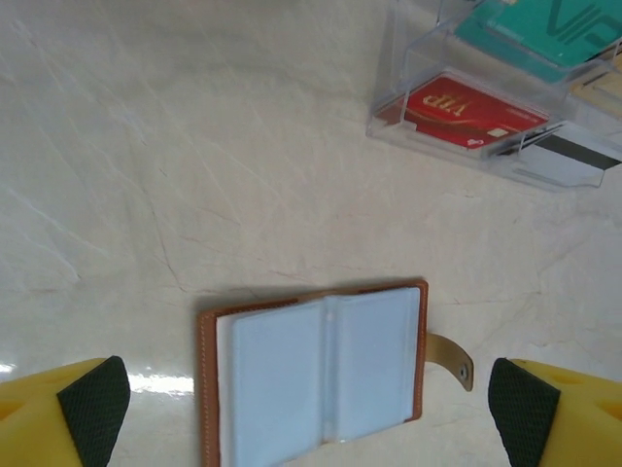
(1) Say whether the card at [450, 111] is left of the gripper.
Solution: No.
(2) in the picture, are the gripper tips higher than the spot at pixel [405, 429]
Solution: Yes.
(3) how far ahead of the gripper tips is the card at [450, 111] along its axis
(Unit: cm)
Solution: 15 centimeters.
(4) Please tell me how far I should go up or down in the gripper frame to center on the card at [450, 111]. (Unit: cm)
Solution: Up by 4 centimeters.
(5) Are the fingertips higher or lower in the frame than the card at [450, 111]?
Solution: Lower.
